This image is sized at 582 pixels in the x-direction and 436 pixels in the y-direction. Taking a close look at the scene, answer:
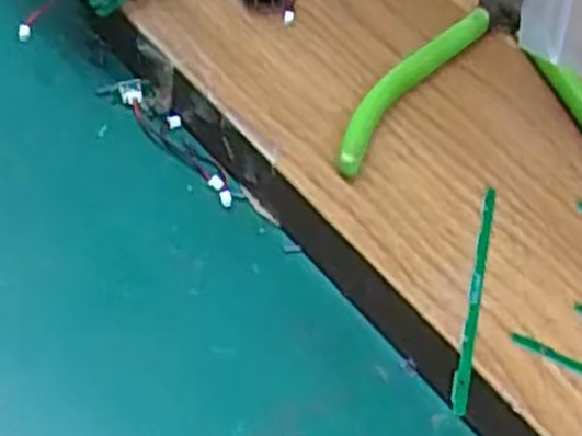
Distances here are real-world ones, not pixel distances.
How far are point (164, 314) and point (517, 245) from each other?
4.60 inches

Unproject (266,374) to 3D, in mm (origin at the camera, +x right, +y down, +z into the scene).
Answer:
(-7, 48, 271)

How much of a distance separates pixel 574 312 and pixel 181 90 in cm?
16.1

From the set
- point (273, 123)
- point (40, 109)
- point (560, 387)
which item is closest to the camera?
point (560, 387)

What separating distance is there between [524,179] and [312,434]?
0.377 feet

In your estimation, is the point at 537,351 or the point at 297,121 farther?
the point at 297,121

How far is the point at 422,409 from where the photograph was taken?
26.8 centimetres

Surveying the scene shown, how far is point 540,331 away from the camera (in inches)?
10.15

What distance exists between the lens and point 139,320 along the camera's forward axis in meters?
0.283

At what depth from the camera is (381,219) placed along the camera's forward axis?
28.3 centimetres

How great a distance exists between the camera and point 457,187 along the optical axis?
0.958 ft

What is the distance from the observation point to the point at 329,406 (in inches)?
10.48

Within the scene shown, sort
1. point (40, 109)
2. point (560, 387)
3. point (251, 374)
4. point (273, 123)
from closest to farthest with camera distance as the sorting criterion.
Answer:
point (560, 387)
point (251, 374)
point (273, 123)
point (40, 109)

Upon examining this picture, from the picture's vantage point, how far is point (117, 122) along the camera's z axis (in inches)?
13.35

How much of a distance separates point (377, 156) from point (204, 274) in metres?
0.072

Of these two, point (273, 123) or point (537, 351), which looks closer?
point (537, 351)

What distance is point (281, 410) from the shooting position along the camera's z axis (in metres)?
0.263

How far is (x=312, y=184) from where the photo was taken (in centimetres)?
29.1

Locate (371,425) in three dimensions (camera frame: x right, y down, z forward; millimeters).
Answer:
(24, 63, 264)

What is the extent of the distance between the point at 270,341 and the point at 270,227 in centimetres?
4.7

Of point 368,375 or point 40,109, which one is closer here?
point 368,375

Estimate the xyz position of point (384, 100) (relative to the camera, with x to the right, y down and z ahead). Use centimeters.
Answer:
(3.4, -4.3, 31.3)

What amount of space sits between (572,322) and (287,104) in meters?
0.123
